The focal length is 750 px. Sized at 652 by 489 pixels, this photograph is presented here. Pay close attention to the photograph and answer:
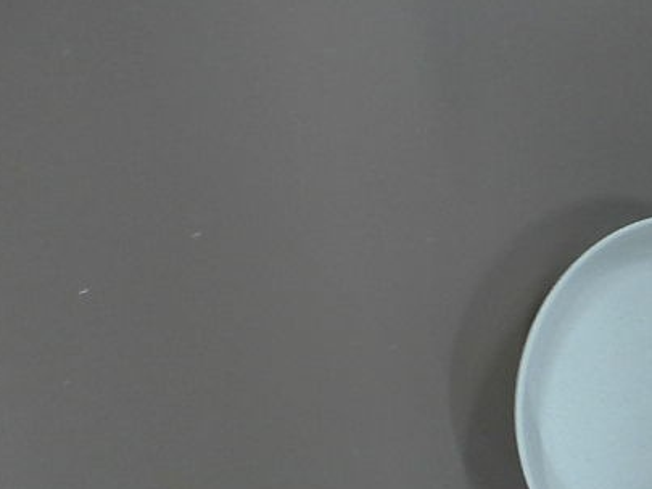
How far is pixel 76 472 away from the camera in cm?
32.8

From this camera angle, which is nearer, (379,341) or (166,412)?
(166,412)

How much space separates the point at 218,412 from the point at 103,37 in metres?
0.17

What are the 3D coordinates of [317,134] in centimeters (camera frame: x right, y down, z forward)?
(-0.4, -5.3, 36.2)

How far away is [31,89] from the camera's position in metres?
0.33

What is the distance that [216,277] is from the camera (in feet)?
1.14

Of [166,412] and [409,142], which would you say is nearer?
[166,412]

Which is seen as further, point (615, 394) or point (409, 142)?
point (615, 394)

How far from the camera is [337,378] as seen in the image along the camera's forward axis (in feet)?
1.18

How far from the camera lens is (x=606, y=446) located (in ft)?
1.30

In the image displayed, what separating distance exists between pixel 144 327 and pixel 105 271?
0.098 ft

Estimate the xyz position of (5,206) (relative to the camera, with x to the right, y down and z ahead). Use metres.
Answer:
(-0.134, -0.016, 0.325)

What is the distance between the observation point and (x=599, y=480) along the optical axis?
1.292 feet

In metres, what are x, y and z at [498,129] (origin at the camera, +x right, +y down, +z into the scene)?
(0.090, -0.060, 0.387)

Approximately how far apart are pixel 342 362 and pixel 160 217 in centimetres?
10.9

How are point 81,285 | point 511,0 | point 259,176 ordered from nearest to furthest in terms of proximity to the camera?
point 81,285, point 259,176, point 511,0

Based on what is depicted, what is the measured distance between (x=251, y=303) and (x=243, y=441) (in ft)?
0.21

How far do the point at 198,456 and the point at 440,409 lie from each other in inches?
4.74

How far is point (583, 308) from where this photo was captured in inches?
15.55

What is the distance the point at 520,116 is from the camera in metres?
0.39

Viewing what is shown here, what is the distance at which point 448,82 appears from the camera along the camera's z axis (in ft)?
1.25

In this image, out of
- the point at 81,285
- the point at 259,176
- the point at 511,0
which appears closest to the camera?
the point at 81,285

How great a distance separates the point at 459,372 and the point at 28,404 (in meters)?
0.20
